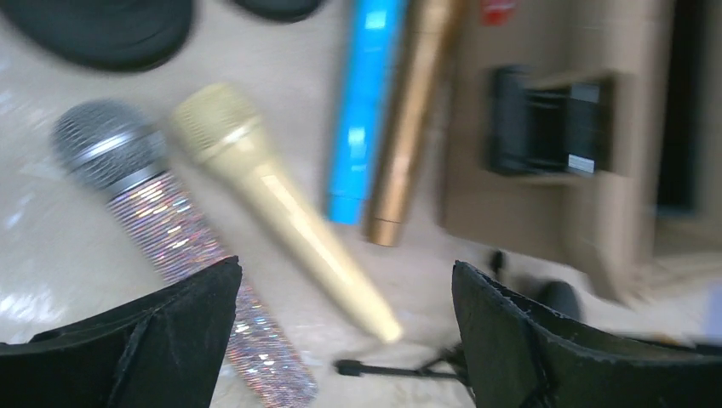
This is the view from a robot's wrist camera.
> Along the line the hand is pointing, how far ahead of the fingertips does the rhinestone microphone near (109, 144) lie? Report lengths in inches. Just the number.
3
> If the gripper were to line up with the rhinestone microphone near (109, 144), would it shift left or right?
left
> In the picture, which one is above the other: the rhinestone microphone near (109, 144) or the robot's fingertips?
the rhinestone microphone near (109, 144)
